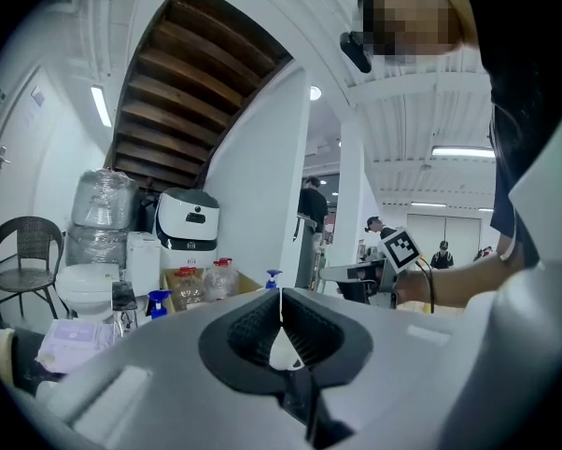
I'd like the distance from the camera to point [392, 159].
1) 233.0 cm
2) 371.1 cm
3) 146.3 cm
1) 233.0 cm
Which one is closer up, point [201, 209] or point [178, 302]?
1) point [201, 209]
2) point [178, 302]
2) point [178, 302]
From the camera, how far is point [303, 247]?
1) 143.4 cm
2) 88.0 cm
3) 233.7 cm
1) 143.4 cm
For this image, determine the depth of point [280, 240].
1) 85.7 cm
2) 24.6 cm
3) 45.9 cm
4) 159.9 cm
1) 85.7 cm
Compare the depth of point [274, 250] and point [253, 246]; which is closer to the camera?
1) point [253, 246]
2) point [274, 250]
2) point [274, 250]
